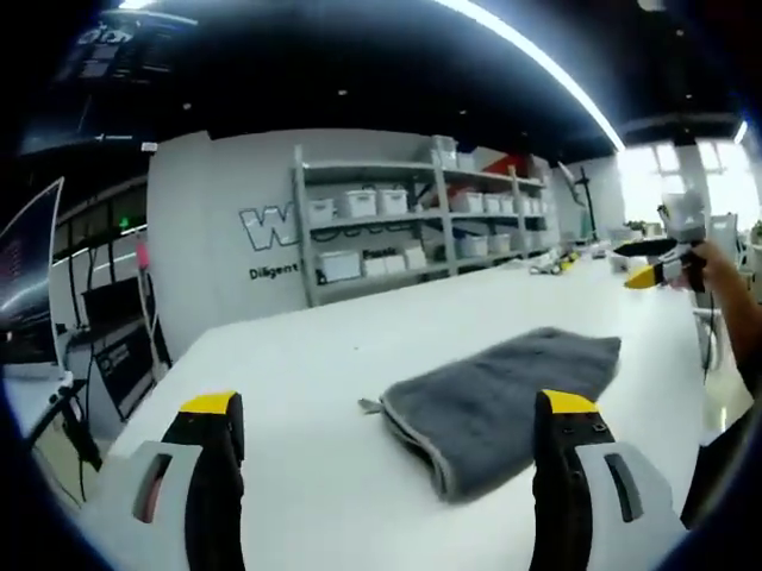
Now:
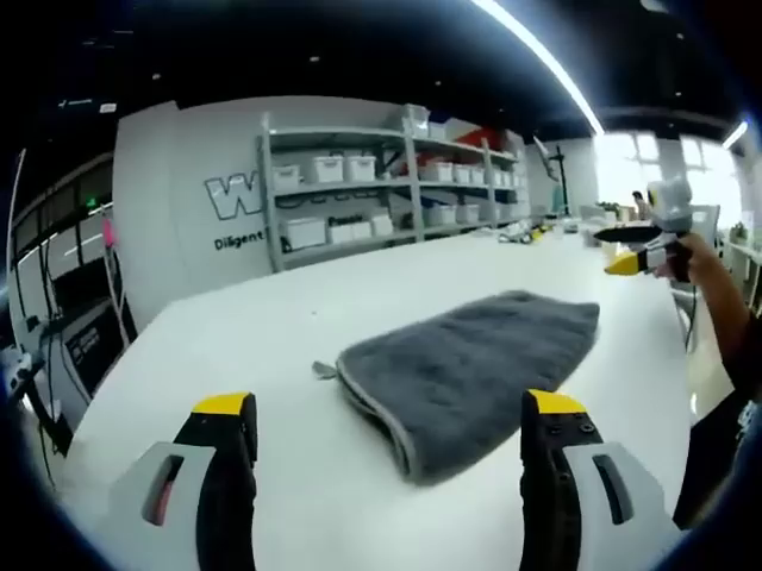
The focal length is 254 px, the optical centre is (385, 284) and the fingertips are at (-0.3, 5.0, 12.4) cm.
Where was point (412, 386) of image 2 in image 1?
[450, 420]
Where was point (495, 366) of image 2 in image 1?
[525, 401]
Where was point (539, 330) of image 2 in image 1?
[565, 366]
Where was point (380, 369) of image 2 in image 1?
[422, 405]
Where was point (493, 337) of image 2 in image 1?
[523, 374]
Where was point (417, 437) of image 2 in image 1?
[453, 463]
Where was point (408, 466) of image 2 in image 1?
[445, 488]
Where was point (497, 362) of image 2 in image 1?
[526, 397]
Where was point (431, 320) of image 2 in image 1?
[467, 359]
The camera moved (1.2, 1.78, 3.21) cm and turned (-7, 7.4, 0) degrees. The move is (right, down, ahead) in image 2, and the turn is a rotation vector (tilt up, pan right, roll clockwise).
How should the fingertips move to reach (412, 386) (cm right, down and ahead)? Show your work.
In image 1: (450, 420)
Lens distortion: too large to triangulate
Estimated depth ≈ 20.9 cm
Right of the camera ≈ 2.4 cm
Down from the camera ≈ 8.9 cm
From the fingertips = (right, down, depth) - fingertips = (2.4, 8.9, 20.9) - (-0.3, 5.0, 12.4) = (2.7, 3.9, 8.5) cm
Between the fingers? no
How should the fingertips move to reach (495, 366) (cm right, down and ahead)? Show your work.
In image 1: (525, 401)
Lens distortion: too large to triangulate
Estimated depth ≈ 21.6 cm
Right of the camera ≈ 10.5 cm
Down from the camera ≈ 7.8 cm
From the fingertips = (right, down, depth) - fingertips = (10.5, 7.8, 21.6) - (-0.3, 5.0, 12.4) = (10.8, 2.8, 9.2) cm
Between the fingers? no
